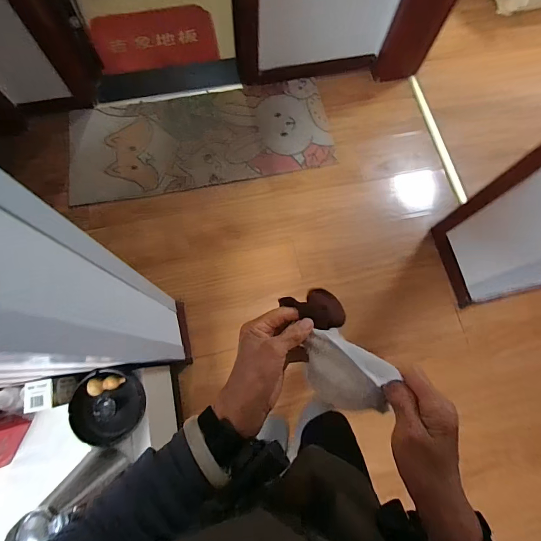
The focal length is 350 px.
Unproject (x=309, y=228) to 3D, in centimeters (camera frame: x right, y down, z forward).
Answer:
(16.9, -19.2, 153.5)

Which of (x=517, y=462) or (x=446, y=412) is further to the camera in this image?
(x=517, y=462)

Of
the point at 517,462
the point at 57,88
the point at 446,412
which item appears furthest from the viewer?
the point at 57,88

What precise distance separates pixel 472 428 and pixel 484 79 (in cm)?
160.0

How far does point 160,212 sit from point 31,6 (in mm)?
862

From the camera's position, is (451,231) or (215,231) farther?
(215,231)

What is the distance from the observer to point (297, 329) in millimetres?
436

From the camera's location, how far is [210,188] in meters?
1.57

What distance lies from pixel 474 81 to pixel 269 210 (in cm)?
123.2

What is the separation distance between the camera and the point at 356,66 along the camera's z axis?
1.65 meters

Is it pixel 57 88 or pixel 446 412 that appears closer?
pixel 446 412

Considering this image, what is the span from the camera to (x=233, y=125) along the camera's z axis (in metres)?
1.60

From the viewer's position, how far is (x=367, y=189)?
60.60 inches

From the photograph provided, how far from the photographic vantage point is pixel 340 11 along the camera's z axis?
4.523 ft

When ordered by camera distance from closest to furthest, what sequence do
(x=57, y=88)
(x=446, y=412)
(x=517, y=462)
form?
1. (x=446, y=412)
2. (x=517, y=462)
3. (x=57, y=88)

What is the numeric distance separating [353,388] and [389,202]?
1.29 m

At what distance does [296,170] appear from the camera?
1.60m

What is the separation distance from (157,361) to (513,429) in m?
1.31

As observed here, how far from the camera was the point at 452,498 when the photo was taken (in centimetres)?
33.2

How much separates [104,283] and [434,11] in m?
1.58

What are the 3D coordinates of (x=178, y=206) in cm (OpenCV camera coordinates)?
(-41.2, -29.4, 155.5)

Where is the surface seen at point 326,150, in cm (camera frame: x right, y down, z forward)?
(26.3, -56.8, 161.4)

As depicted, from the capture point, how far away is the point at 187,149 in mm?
1607
